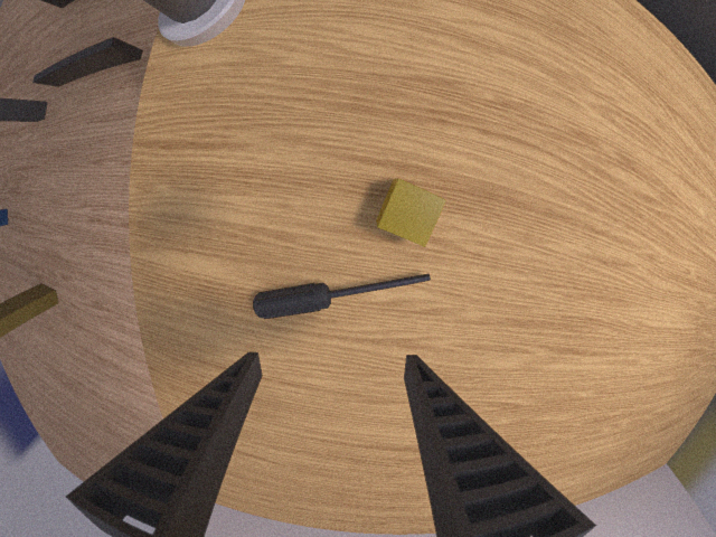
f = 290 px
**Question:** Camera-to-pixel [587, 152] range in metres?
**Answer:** 0.201 meters

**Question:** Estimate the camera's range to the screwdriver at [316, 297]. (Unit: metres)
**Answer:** 0.227 meters

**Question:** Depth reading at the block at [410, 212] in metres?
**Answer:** 0.191 meters

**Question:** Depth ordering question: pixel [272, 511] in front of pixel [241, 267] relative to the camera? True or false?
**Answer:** false

